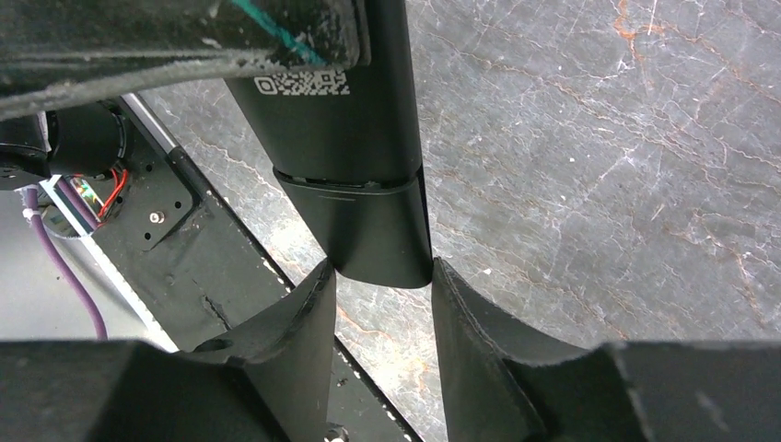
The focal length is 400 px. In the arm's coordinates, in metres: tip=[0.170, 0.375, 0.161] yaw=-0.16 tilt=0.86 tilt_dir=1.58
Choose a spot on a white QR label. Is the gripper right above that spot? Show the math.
White QR label: at (323, 82)
Going straight down, the gripper lands at: (384, 267)
Gap right in the image: about 0.004 m
Gap up in the image: about 0.046 m
Image right, in the arm's axes = (cos(yaw), sin(yaw)) = (cos(-0.16), sin(-0.16)) = (0.987, -0.159)
Image up, in the arm's axes = (-sin(yaw), cos(yaw)) = (0.159, 0.987)
Move = gap right * image right + gap up * image up = 0.004 * (0.987, -0.159) + 0.046 * (0.159, 0.987) = (0.011, 0.045) m
New position = tip + move = (0.170, 0.375) + (0.011, 0.045) = (0.181, 0.420) m
Distance to move = sqrt(0.011^2 + 0.045^2) = 0.046 m
Lined up (within 0.02 m)? 0.046 >= 0.02, so no
